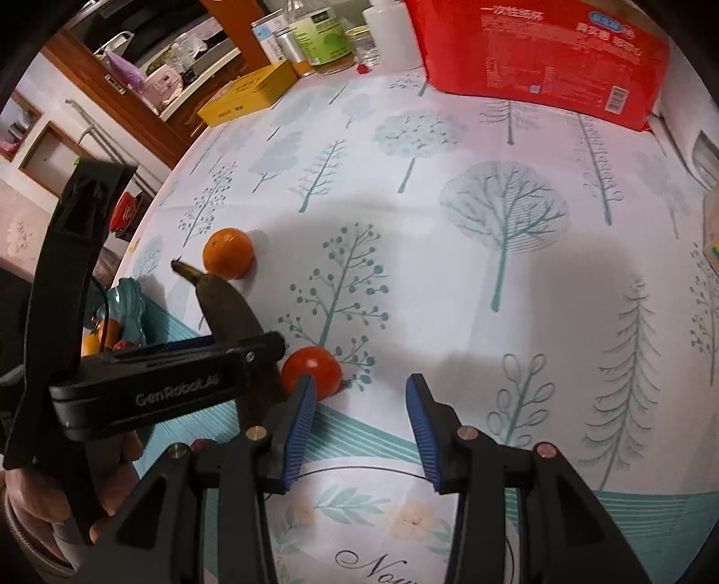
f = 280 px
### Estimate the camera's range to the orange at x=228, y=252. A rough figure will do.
About 19 centimeters.

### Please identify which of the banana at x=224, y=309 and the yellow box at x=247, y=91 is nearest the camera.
The banana, it seems.

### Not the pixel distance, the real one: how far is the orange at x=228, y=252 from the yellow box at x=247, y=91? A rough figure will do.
approx 33 centimeters

